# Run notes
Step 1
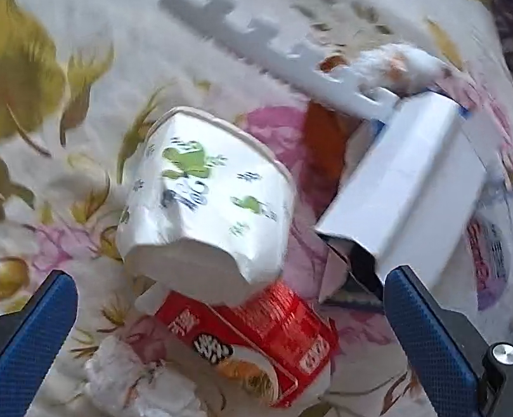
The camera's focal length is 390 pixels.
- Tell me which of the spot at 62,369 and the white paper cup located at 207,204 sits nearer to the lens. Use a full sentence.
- Of the spot at 62,369 and the white paper cup located at 207,204, the camera is closer to the white paper cup located at 207,204.
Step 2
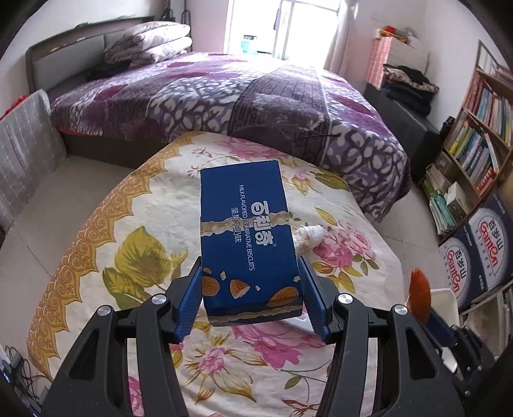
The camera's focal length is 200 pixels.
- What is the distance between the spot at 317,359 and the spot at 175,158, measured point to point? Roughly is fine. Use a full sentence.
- The segment joining the spot at 317,359 and the spot at 175,158 has a length of 46 centimeters.
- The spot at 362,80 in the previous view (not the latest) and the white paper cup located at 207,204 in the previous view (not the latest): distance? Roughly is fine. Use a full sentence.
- The vector from the spot at 362,80 in the previous view (not the latest) to the white paper cup located at 207,204 in the previous view (not the latest) has a length of 12 centimeters.
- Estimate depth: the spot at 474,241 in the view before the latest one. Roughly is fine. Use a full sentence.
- The spot at 474,241 in the view before the latest one appears at a camera distance of 22 centimeters.
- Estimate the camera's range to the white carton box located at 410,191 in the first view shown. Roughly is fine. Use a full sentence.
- The range from the camera to the white carton box located at 410,191 in the first view shown is 17 centimeters.
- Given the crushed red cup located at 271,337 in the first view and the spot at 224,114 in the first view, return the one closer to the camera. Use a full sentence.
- Of the crushed red cup located at 271,337 in the first view and the spot at 224,114 in the first view, nearest the camera position is the crushed red cup located at 271,337 in the first view.
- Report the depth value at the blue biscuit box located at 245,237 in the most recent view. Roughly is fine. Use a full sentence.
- From where the picture was taken, the blue biscuit box located at 245,237 in the most recent view is about 11 centimeters away.
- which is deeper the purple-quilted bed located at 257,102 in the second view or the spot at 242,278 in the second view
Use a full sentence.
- Of the purple-quilted bed located at 257,102 in the second view and the spot at 242,278 in the second view, the more distant from the viewpoint is the purple-quilted bed located at 257,102 in the second view.
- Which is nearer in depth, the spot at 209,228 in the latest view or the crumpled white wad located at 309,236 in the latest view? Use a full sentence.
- Of the crumpled white wad located at 309,236 in the latest view and the spot at 209,228 in the latest view, the one nearer the lens is the spot at 209,228 in the latest view.
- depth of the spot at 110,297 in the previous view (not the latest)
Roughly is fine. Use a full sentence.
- From where the picture was taken, the spot at 110,297 in the previous view (not the latest) is about 19 centimeters away.
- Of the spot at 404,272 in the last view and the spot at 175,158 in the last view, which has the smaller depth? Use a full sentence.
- From the camera's viewpoint, the closer of the spot at 404,272 in the last view and the spot at 175,158 in the last view is the spot at 175,158 in the last view.
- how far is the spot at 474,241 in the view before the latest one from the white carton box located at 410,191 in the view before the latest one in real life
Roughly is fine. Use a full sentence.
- Going straight from the white carton box located at 410,191 in the view before the latest one to the spot at 474,241 in the view before the latest one covers 9 centimeters.
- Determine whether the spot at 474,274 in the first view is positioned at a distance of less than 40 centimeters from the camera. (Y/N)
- Y
